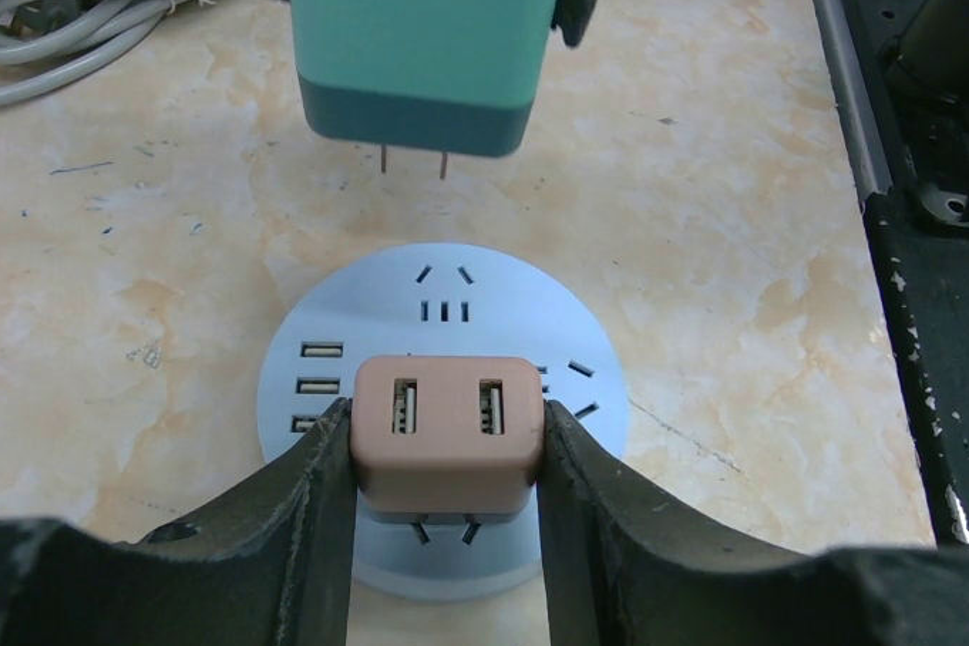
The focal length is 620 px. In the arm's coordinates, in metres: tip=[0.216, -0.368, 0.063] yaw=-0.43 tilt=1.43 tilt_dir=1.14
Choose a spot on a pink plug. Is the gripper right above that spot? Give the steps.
Pink plug: at (448, 429)
Spot straight below the gripper: (449, 415)
Offset right in the picture ≈ 0.000 m
Offset up in the picture ≈ -0.013 m
Picture right, in the arm's axes = (cos(yaw), sin(yaw)) = (cos(-0.43), sin(-0.43)) = (0.909, -0.417)
Picture up, in the arm's axes = (-sin(yaw), cos(yaw)) = (0.417, 0.909)
Move = offset right × picture right + offset up × picture up = 0.000 × (0.909, -0.417) + (-0.013) × (0.417, 0.909) = (-0.005, -0.012) m
New position = tip + move = (0.216, -0.368) + (-0.005, -0.012) = (0.211, -0.380) m
Distance to move = √((-0.005)² + (-0.012)²) = 0.013 m
Lined up (within 0.02 m)? 0.013 < 0.02, so yes
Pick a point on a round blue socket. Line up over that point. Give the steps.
Round blue socket: at (448, 299)
Spot straight below the gripper: (449, 415)
Offset right in the picture ≈ -0.001 m
Offset up in the picture ≈ 0.049 m
Picture right, in the arm's axes = (cos(yaw), sin(yaw)) = (cos(-0.43), sin(-0.43)) = (0.909, -0.417)
Picture up, in the arm's axes = (-sin(yaw), cos(yaw)) = (0.417, 0.909)
Move = offset right × picture right + offset up × picture up = -0.001 × (0.909, -0.417) + 0.049 × (0.417, 0.909) = (0.020, 0.045) m
New position = tip + move = (0.216, -0.368) + (0.020, 0.045) = (0.236, -0.323) m
Distance to move = √(0.020² + 0.045²) = 0.049 m
Lined up before moving (within 0.02 m)? 0.049 ≥ 0.02, so no
